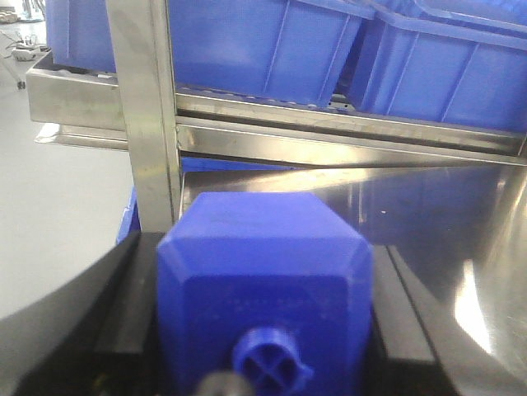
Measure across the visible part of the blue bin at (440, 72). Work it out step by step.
Physical size ≈ 14.9 cm
Edges: (434, 120), (447, 24)
Size in pixels = √((447 - 434)² + (120 - 24)²) = 97 px
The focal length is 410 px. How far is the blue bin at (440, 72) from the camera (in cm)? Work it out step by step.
Depth = focal length × physical size / size in pixels = 410 × 14.9 / 97 = 63.0 cm
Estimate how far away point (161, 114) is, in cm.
51.9
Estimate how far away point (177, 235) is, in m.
0.079
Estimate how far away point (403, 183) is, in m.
0.589
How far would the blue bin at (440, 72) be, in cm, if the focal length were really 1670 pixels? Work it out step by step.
Depth = focal length × physical size / size in pixels = 1670 × 14.9 / 97 = 256.5 cm
